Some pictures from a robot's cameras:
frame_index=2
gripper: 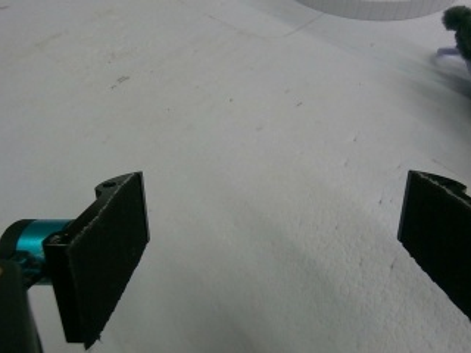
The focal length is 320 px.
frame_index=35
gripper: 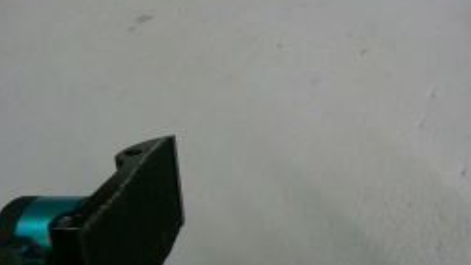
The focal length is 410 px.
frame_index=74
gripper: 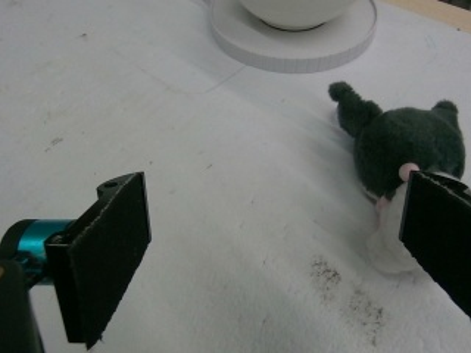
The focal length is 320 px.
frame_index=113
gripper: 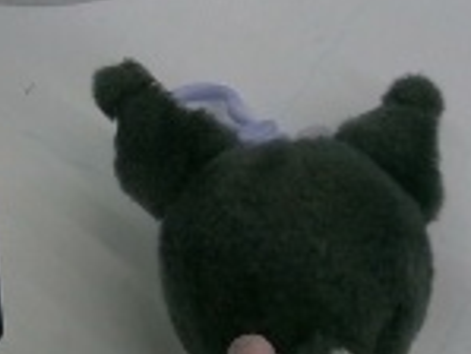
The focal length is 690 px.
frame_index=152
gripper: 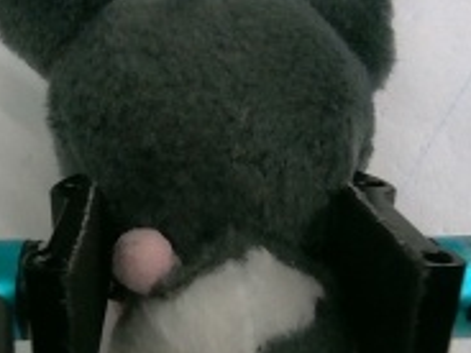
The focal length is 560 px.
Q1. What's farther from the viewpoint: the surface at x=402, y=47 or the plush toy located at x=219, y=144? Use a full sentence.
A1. Of the surface at x=402, y=47 and the plush toy located at x=219, y=144, the more remote from the camera is the surface at x=402, y=47.

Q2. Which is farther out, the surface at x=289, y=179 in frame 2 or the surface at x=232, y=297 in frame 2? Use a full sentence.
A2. Between the surface at x=289, y=179 in frame 2 and the surface at x=232, y=297 in frame 2, the object deeper in the scene is the surface at x=289, y=179 in frame 2.

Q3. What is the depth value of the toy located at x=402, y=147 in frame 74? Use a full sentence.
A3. The camera is separated from the toy located at x=402, y=147 in frame 74 by 172mm.

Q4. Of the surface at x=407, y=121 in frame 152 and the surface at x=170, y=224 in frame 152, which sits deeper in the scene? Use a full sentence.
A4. Between the surface at x=407, y=121 in frame 152 and the surface at x=170, y=224 in frame 152, the object deeper in the scene is the surface at x=407, y=121 in frame 152.

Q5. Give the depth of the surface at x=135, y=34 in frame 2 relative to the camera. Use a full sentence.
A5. The scene depth at the surface at x=135, y=34 in frame 2 is 263mm.

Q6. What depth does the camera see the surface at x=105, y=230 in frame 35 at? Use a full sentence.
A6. In camera coordinates, the surface at x=105, y=230 in frame 35 has a depth of 73mm.

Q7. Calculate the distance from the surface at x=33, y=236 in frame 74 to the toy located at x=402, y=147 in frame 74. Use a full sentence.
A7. Taking depth into account, the surface at x=33, y=236 in frame 74 and the toy located at x=402, y=147 in frame 74 are 172mm apart.

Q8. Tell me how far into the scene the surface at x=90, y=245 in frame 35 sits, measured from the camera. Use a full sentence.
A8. In camera coordinates, the surface at x=90, y=245 in frame 35 has a depth of 69mm.

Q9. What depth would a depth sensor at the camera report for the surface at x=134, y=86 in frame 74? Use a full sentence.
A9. The estimated depth of the surface at x=134, y=86 in frame 74 from the camera is 285mm.

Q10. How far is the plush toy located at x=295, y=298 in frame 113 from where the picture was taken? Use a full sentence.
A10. The plush toy located at x=295, y=298 in frame 113 appears at a camera distance of 137mm.

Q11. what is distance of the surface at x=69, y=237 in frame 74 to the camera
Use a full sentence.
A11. The surface at x=69, y=237 in frame 74 lies at roughly 67mm from the camera.

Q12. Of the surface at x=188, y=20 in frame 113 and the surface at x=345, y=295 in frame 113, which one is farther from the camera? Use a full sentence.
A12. Between the surface at x=345, y=295 in frame 113 and the surface at x=188, y=20 in frame 113, the greater distance from the camera belongs to the surface at x=188, y=20 in frame 113.

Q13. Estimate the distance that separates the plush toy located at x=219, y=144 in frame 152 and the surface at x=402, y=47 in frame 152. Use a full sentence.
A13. Between the plush toy located at x=219, y=144 in frame 152 and the surface at x=402, y=47 in frame 152, the distance is 90mm.

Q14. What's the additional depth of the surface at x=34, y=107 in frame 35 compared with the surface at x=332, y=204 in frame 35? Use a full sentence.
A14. The camera's distance to the surface at x=34, y=107 in frame 35 is greater than its distance to the surface at x=332, y=204 in frame 35 by 58mm.

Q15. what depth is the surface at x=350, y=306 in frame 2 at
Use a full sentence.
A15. Along the camera's viewing axis, the surface at x=350, y=306 in frame 2 is 129mm out.

